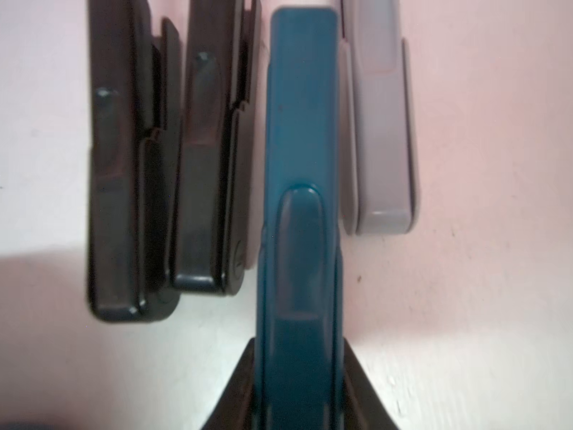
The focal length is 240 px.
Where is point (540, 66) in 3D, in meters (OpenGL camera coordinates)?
(0.128, 0.070, -0.115)

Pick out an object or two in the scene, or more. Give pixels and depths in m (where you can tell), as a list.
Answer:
- grey pliers (383, 149): 0.091 m
- dark teal pliers (301, 149)

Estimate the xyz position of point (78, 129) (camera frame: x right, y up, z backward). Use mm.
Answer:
(-115, 44, -138)

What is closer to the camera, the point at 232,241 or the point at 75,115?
the point at 232,241

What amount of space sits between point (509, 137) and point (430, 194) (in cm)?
4.7

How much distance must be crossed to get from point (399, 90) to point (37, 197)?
0.622 ft

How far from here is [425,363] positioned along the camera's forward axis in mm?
111

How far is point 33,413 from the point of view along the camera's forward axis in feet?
0.427

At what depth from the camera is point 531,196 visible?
4.39 inches

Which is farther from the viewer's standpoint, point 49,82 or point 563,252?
point 49,82

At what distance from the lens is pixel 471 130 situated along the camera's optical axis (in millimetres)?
116

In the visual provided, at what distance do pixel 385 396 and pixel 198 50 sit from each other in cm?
16.7

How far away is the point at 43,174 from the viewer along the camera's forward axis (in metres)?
0.138

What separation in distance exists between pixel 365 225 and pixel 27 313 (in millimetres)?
180

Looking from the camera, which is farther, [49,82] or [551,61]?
[49,82]

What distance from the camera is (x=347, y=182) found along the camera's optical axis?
9.8cm

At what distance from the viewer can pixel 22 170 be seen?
0.459ft

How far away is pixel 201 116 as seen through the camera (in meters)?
0.101
